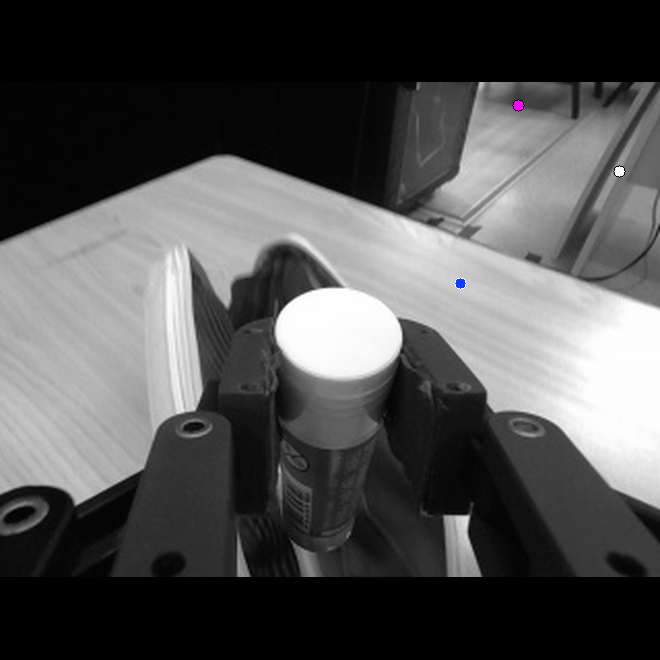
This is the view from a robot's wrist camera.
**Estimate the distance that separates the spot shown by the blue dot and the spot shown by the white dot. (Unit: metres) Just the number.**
1.35

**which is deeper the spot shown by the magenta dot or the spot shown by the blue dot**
spot shown by the magenta dot

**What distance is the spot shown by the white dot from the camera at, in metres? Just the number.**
1.41

